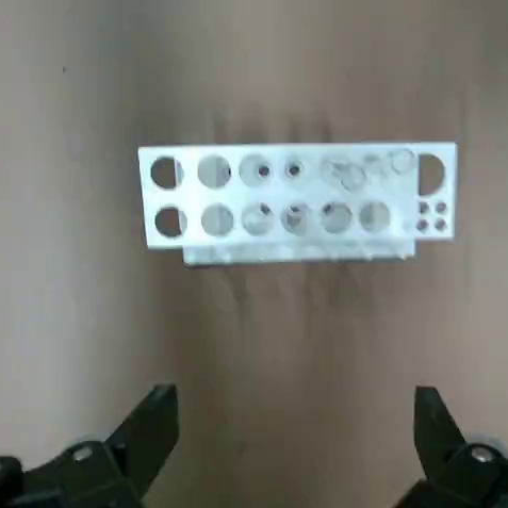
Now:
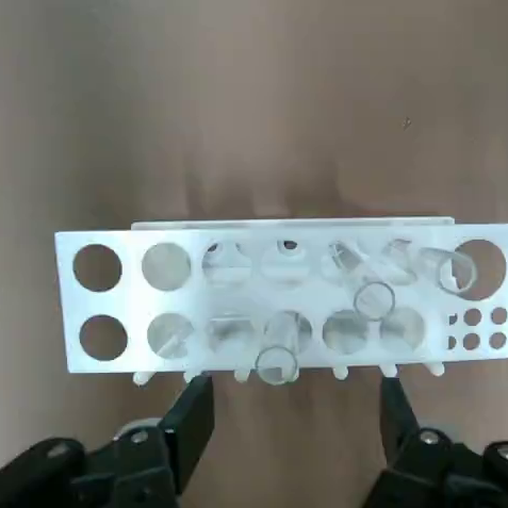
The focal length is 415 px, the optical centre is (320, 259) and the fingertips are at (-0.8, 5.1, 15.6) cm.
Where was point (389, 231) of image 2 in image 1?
[364, 150]
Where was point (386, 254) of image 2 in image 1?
[363, 166]
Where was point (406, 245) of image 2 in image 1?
[376, 161]
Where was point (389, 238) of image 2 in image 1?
[365, 154]
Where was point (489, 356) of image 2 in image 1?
[435, 236]
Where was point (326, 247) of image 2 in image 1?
[323, 160]
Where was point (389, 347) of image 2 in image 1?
[366, 229]
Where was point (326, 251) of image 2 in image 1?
[323, 163]
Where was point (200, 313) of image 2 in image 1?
[237, 204]
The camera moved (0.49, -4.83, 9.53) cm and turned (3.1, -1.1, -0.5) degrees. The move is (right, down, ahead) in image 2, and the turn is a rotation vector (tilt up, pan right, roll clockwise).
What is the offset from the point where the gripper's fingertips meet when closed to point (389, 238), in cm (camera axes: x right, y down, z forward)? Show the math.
Same point in image 1: (365, 154)
Lens distortion: small
Without the rotation = (365, 154) rotated by (-3.1, 1.1, 0.5) degrees = (373, 178)
Disparity in y = 178 - 238 = -60 px
Pixels from centre = 178 - 259 = -81 px
Depth = (focal length × move down - pixels from centre × move ahead) / disparity = (415 × (-4.83) - (-81) × 9.53) / (-60) = (-2004.45 - (-771.93)) / (-60) = -1232.52 / (-60) = 20.5 cm
Right of the camera = (x - centre x) × depth / focal length = (389 - 320) × 20.5 / 415 = 3.4 cm
Down from the camera = (y - centre y) × depth / focal length = (238 - 259) × 20.5 / 415 = -1.0 cm
Offset = (right, down, depth) - fingertips = (3.4, -1.0, 20.5) - (-0.8, 5.1, 15.6) = (4.2, -6.1, 4.9) cm
If I closed now, would that point be between the fingertips? no
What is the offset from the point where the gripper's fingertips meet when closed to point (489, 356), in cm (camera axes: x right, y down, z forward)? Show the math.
Same point in image 1: (435, 236)
Lens distortion: small
Without the rotation = (435, 236) rotated by (-3.1, 1.1, 0.5) degrees = (444, 259)
Disparity in y = 259 - 356 = -97 px
Pixels from centre = 259 - 259 = 0 px
Depth = (focal length × move down - pixels from centre × move ahead) / disparity = (415 × (-4.83) - 0 × 9.53) / (-97) = (-2004.45 - 0) / (-97) = -2004.45 / (-97) = 20.7 cm
Right of the camera = (x - centre x) × depth / focal length = (489 - 320) × 20.7 / 415 = 8.4 cm
Down from the camera = (y - centre y) × depth / focal length = (356 - 259) × 20.7 / 415 = 4.8 cm
Offset = (right, down, depth) - fingertips = (8.4, 4.8, 20.7) - (-0.8, 5.1, 15.6) = (9.2, -0.3, 5.1) cm
If I closed now, would that point be between the fingertips? no
